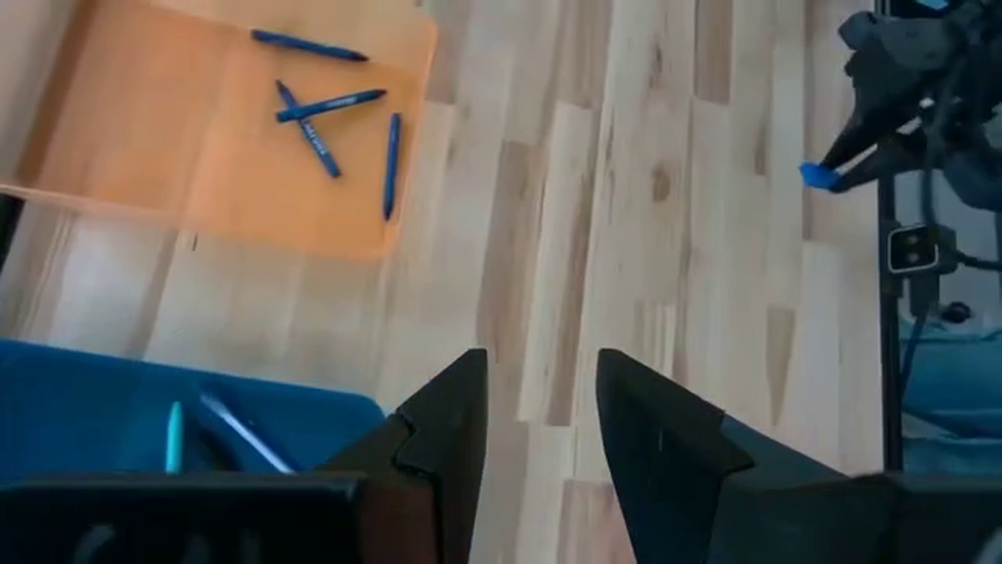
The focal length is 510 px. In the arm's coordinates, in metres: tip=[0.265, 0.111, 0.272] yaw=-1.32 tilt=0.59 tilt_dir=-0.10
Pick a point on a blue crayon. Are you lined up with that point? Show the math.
Blue crayon: at (293, 115)
Where the gripper would land: (435, 386)
Error right in the image ≈ -0.115 m
Error up in the image ≈ 0.203 m
Image right, in the arm's axes = (cos(yaw), sin(yaw)) = (cos(-1.32), sin(-1.32)) = (0.248, -0.969)
Image up, in the arm's axes = (-sin(yaw), cos(yaw)) = (0.969, 0.248)
Move = error right × image right + error up × image up = -0.115 × (0.248, -0.969) + 0.203 × (0.969, 0.248) = (0.168, 0.162) m
Goal = tip + move = (0.265, 0.111) + (0.168, 0.162) = (0.433, 0.273) m
Distance to move = √(0.168² + 0.162²) = 0.233 m
Lined up (within 0.02 m)? 0.233 ≥ 0.02, so no
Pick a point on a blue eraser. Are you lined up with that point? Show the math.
Blue eraser: at (819, 177)
Where the gripper would land: (435, 386)
Error right in the image ≈ 0.323 m
Error up in the image ≈ 0.177 m
Image right, in the arm's axes = (cos(yaw), sin(yaw)) = (cos(-1.32), sin(-1.32)) = (0.248, -0.969)
Image up, in the arm's axes = (-sin(yaw), cos(yaw)) = (0.969, 0.248)
Move = error right × image right + error up × image up = 0.323 × (0.248, -0.969) + 0.177 × (0.969, 0.248) = (0.252, -0.269) m
Goal = tip + move = (0.265, 0.111) + (0.252, -0.269) = (0.517, -0.158) m
Distance to move = √(0.252² + (-0.269)²) = 0.369 m
Lined up (within 0.02 m)? 0.369 ≥ 0.02, so no
